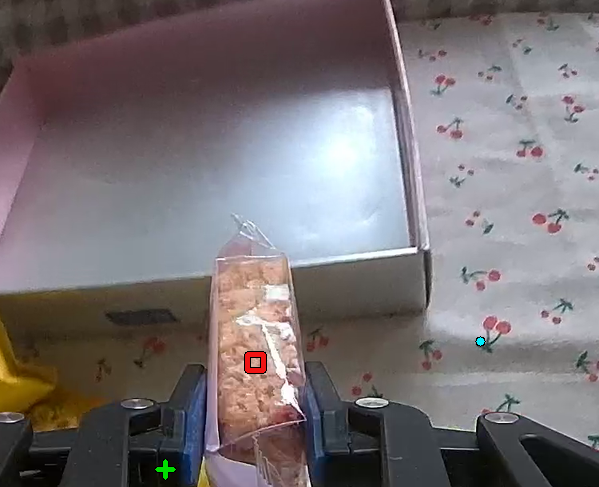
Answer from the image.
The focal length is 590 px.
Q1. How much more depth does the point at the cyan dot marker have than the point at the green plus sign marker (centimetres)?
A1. 15.1 cm

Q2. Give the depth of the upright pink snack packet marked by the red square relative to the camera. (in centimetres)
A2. 13.1 cm

